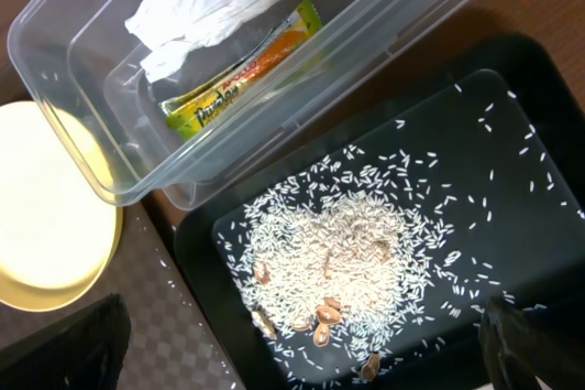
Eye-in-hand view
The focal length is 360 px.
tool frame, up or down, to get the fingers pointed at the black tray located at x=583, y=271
To aim directly at the black tray located at x=583, y=271, the end effector must shift, in its own frame, down.
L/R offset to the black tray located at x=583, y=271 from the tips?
The side-to-side move that centers the gripper on the black tray is 18.7 centimetres to the right.
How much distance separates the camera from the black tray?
Relative to the camera, the black tray sits at a depth of 23.4 centimetres.
